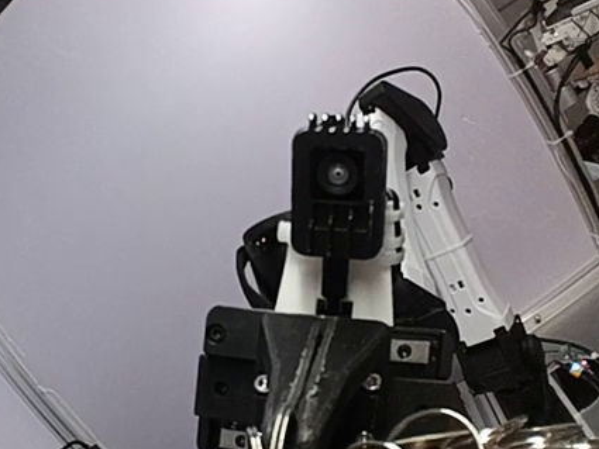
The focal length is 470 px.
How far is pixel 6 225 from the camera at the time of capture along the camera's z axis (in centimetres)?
74.2

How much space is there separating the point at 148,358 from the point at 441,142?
603 millimetres

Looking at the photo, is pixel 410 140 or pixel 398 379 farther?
pixel 410 140

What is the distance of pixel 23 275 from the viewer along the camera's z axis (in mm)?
763

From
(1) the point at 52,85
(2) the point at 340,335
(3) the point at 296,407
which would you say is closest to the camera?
(3) the point at 296,407

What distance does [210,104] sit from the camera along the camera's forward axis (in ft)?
2.208

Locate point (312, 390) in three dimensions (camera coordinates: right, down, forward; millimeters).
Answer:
(4, 44, 120)

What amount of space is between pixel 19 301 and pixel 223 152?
492mm

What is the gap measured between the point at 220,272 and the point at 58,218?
0.972ft

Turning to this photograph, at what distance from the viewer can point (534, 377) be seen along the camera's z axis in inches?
17.96

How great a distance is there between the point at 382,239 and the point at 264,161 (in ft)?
1.723

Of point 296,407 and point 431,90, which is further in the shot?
point 431,90

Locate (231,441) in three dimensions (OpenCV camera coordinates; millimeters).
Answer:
(-27, 89, 180)

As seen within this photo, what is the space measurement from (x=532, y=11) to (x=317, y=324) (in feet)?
1.644

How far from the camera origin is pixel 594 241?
667mm

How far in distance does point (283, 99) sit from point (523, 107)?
0.355 m

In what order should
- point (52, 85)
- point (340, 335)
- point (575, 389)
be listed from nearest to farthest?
1. point (340, 335)
2. point (575, 389)
3. point (52, 85)

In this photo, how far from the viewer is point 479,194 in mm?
673

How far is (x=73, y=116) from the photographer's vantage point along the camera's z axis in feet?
2.261

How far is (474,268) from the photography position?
460 mm

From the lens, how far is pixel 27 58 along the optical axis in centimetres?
66.9

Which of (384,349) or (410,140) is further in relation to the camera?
(410,140)

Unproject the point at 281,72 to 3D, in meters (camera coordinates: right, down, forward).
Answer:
(-0.025, -0.218, 0.656)
